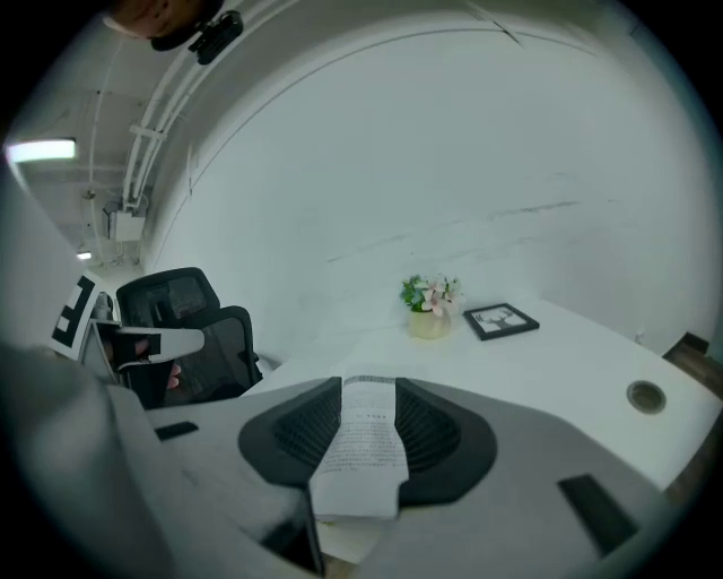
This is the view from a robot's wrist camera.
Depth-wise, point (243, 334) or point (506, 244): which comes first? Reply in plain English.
Should be point (506, 244).

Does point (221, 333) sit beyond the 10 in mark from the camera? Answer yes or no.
Yes

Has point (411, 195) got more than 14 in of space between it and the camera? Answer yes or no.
Yes

